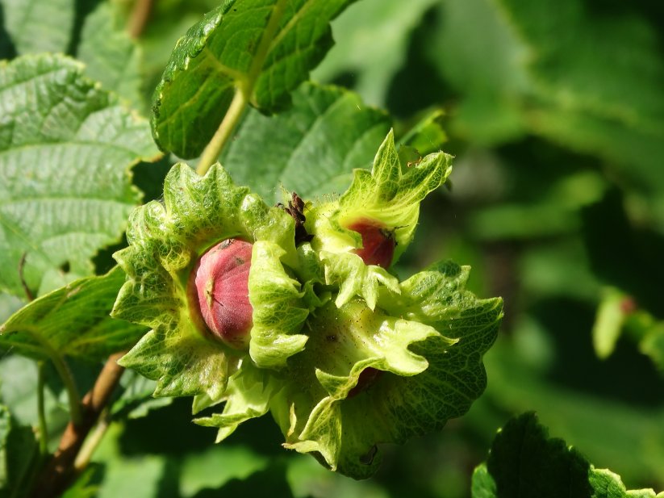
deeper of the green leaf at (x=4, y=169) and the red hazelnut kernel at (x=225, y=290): The green leaf.
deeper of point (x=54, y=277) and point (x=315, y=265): Point (x=54, y=277).
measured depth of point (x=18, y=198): 24.7 cm.
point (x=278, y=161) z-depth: 27.3 cm.
